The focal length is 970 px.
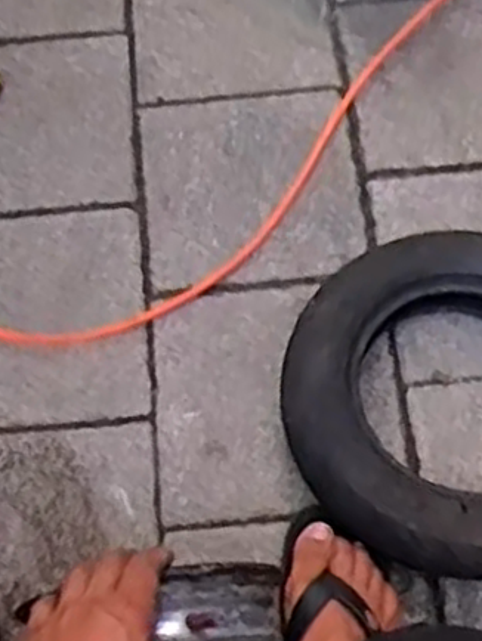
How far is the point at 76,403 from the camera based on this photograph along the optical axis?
0.961 m

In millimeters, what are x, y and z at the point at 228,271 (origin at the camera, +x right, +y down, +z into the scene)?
(-14, -52, 1019)

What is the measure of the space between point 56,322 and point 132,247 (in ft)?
0.373

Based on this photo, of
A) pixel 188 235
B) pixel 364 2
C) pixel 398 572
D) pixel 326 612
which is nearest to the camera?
pixel 326 612

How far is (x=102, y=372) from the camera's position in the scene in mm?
973

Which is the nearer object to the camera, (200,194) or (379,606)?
(379,606)

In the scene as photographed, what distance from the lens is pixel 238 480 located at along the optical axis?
36.85 inches

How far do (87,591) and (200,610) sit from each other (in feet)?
0.342

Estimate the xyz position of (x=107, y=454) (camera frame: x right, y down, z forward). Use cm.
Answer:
(-13.2, 13.2, 94.6)

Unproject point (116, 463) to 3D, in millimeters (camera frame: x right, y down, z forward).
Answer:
(-123, 140, 943)

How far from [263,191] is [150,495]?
0.352m

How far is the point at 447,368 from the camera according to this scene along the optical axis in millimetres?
983

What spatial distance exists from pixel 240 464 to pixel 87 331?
20.8 centimetres

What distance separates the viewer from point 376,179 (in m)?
1.064

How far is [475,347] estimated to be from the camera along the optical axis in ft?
3.250

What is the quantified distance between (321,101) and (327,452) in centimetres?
44.5

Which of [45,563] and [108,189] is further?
[108,189]

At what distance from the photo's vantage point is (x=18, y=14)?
118.7 cm

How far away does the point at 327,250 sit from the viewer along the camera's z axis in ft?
3.386

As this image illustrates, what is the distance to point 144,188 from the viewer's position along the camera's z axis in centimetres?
104.0

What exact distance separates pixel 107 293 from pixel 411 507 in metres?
0.385

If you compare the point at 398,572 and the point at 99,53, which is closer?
the point at 398,572

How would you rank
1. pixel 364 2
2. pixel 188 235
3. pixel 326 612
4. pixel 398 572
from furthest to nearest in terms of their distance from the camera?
pixel 364 2
pixel 188 235
pixel 398 572
pixel 326 612
